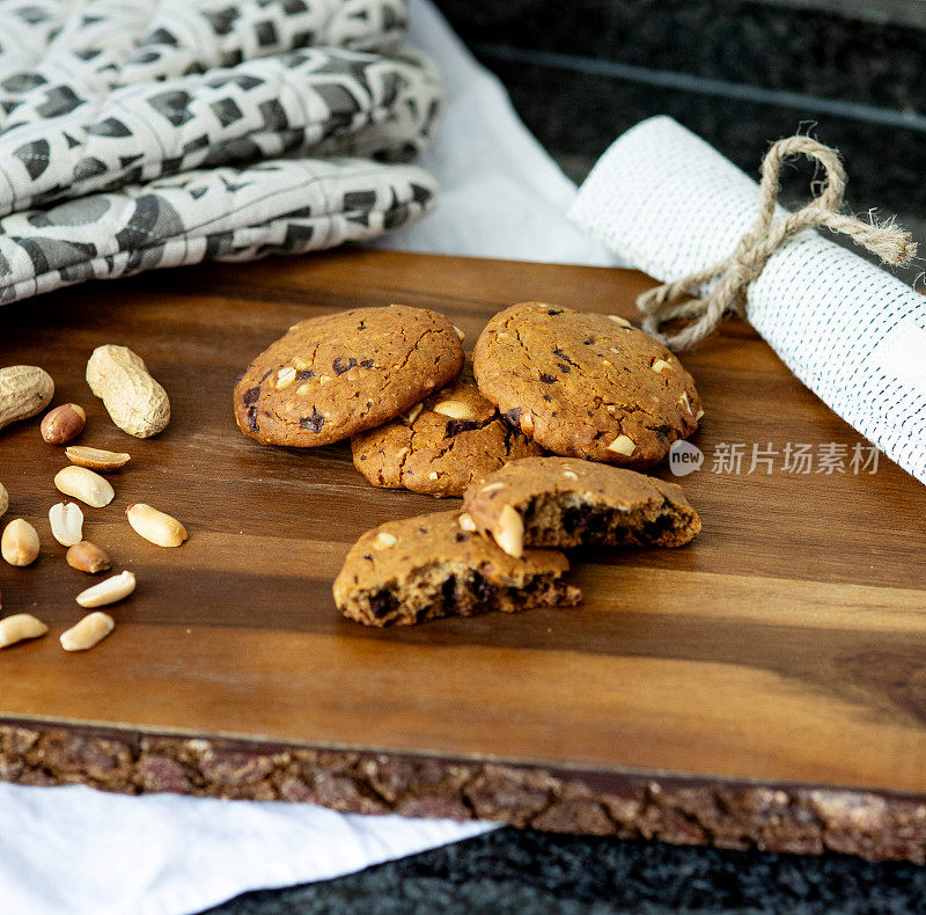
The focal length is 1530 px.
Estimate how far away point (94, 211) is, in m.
0.539
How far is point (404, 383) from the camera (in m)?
0.456
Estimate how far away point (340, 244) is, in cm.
60.0
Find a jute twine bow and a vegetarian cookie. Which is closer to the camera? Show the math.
Jute twine bow: pixel (764, 248), depth ~ 52.7 cm
Vegetarian cookie: pixel (442, 575), depth ~ 41.7 cm
Comparison: 41.7 < 52.7
Closer: vegetarian cookie
